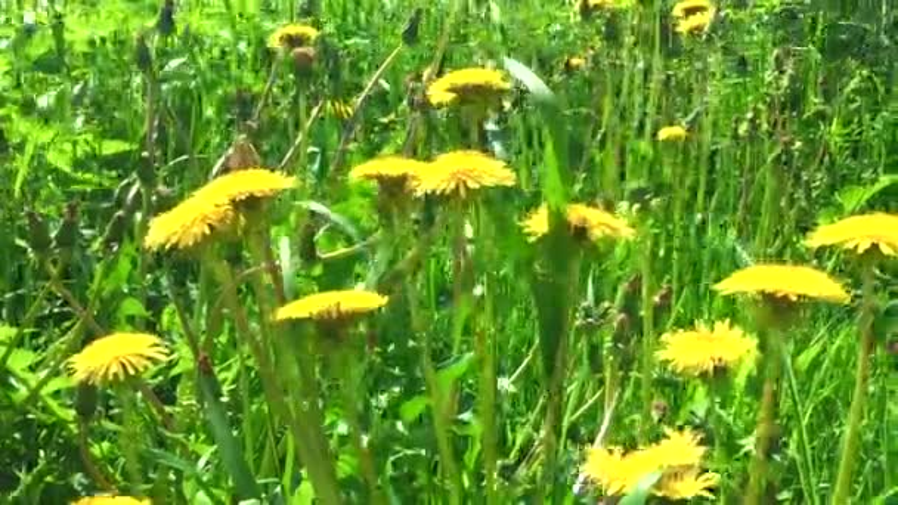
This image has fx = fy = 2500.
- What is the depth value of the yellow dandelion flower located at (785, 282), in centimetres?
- around 81.3 cm
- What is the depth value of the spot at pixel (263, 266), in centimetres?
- around 84.9 cm
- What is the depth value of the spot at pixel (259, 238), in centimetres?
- around 83.7 cm
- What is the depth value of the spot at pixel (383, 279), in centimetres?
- around 96.3 cm
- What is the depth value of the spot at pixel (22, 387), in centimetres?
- around 98.0 cm
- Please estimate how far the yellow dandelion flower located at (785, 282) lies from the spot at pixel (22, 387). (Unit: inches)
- around 12.8 in
